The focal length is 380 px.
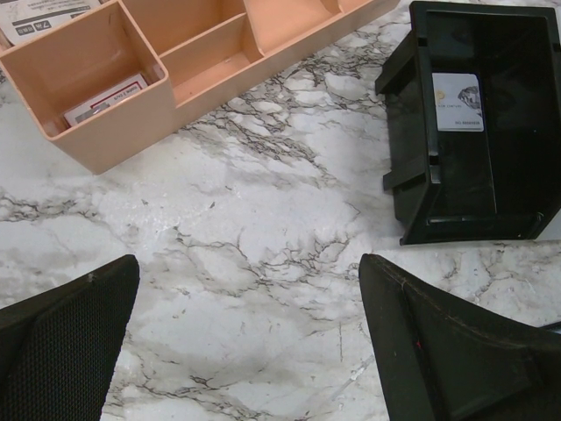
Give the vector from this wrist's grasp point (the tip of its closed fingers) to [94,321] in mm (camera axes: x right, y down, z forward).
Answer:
(-41, 11, -42)

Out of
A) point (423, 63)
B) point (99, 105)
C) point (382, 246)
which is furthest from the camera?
point (382, 246)

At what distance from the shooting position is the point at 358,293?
0.327 m

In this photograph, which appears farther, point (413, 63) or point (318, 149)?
point (318, 149)

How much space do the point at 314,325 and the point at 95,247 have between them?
0.620 feet

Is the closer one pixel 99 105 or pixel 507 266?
pixel 99 105

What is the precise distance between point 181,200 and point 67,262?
10.1 cm

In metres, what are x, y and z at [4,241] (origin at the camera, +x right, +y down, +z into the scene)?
(-0.217, 0.024, 0.288)

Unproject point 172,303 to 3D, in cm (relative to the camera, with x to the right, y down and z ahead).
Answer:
(-8.7, 7.5, 30.2)

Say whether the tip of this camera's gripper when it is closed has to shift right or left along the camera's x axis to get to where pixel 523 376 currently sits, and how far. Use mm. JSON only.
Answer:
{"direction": "right", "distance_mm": 49}

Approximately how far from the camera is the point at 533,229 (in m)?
0.315

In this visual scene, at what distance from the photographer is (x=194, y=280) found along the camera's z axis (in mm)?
307

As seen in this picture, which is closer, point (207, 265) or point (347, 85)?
point (207, 265)

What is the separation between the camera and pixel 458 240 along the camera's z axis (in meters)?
0.310

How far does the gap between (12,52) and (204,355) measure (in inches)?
9.74

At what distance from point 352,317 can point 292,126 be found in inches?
6.84

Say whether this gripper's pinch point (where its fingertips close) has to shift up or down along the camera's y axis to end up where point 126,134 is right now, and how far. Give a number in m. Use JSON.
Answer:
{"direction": "up", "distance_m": 0.075}

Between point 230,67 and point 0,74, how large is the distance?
19.2 cm

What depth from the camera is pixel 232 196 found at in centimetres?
32.2

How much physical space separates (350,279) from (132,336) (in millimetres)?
184

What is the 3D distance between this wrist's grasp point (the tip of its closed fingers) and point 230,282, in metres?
0.170

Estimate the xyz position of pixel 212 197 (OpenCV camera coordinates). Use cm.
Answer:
(-5.7, -1.1, 31.9)

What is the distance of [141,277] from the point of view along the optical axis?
0.986ft

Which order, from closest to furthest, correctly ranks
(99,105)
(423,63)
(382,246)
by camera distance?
(423,63) < (99,105) < (382,246)

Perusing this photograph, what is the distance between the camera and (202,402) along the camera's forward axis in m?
0.294

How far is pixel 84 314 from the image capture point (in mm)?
101

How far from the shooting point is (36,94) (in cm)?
25.5
